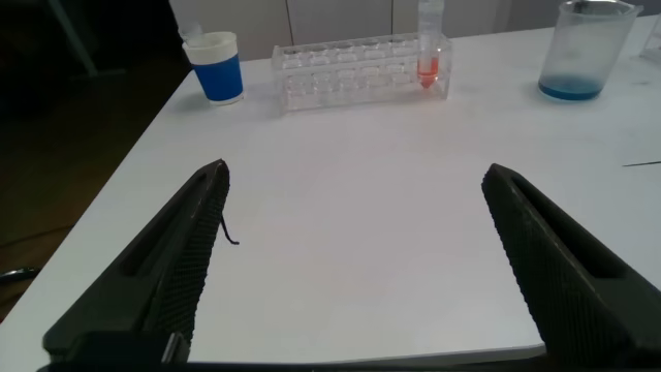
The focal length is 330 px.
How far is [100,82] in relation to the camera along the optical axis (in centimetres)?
277.0

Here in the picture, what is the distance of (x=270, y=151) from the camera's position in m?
0.409

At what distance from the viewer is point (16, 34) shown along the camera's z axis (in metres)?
2.504

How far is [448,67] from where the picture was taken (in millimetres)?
440

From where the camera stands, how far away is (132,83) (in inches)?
105.70

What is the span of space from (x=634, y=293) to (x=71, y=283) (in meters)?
0.360

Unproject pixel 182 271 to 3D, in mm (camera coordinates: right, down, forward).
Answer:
(-35, 21, 81)

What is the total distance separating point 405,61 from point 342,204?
23.9cm

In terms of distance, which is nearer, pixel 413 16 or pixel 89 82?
pixel 413 16

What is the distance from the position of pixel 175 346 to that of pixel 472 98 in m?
0.485

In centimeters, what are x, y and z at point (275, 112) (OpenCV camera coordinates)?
(-7.2, -10.5, 48.5)

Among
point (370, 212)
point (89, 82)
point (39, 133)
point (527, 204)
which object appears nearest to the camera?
point (527, 204)

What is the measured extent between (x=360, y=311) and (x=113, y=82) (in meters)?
3.214

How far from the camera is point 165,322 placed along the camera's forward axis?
7.1 centimetres

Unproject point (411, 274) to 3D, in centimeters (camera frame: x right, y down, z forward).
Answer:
(6.7, 7.0, 25.9)

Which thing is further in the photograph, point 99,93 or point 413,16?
point 99,93

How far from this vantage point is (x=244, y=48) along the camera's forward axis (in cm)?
127.4

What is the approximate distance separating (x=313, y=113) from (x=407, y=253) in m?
0.266

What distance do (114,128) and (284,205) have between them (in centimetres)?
227.1

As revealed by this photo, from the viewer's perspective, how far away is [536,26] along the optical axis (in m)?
1.197

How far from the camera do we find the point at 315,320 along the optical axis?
238 millimetres

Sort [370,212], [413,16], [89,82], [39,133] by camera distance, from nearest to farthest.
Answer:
[370,212]
[413,16]
[39,133]
[89,82]

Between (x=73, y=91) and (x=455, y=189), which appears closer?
(x=455, y=189)
